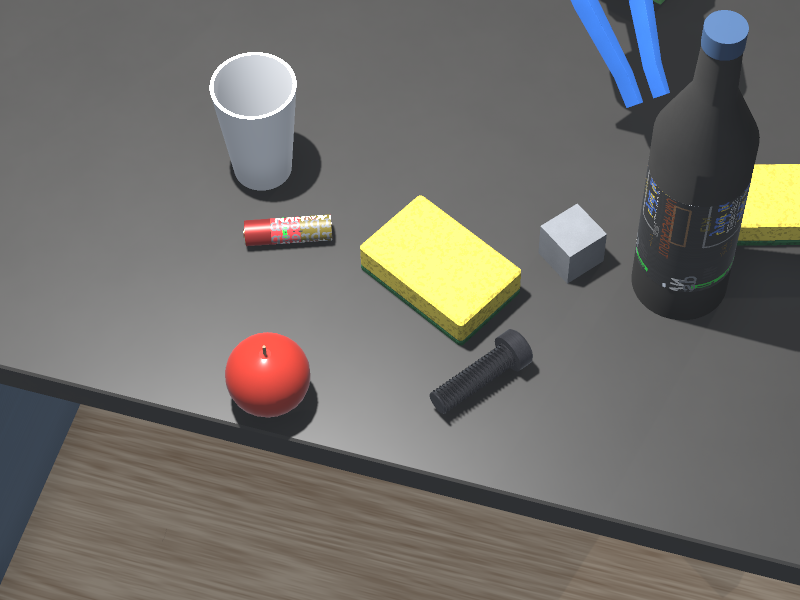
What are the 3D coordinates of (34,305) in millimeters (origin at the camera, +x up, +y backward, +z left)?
(-4, -1545, 290)

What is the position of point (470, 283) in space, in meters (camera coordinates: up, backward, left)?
(0.013, -1.513, -0.055)

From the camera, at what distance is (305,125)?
5.388 ft

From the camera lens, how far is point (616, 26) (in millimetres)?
1698

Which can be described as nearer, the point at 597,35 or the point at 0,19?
the point at 597,35

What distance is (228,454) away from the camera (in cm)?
238.4

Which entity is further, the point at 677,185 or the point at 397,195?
the point at 397,195

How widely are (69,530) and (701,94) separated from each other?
1.23 metres

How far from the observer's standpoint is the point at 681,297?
4.928 ft

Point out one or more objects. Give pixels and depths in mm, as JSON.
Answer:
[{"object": "bottle", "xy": [697, 181], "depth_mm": 1380}, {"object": "cup", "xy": [256, 136], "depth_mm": 1533}]

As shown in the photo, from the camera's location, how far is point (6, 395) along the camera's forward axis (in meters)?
2.17

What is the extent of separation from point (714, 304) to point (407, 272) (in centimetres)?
24.2

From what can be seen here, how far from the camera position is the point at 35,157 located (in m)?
1.63

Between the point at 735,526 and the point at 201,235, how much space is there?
0.49 metres

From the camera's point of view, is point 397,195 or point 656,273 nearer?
point 656,273

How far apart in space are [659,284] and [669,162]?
0.479 feet

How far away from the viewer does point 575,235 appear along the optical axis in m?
1.53

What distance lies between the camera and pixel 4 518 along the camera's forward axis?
2.25 m
